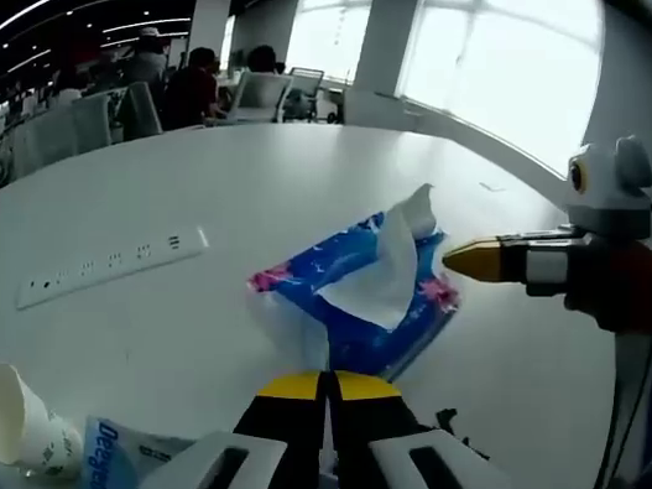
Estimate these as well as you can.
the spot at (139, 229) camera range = 0.318m.
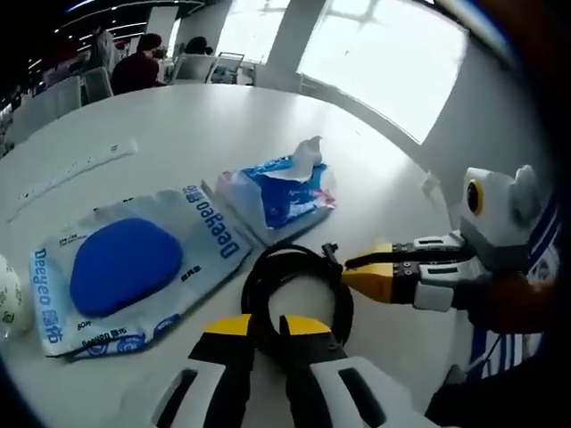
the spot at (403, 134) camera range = 1.472m.
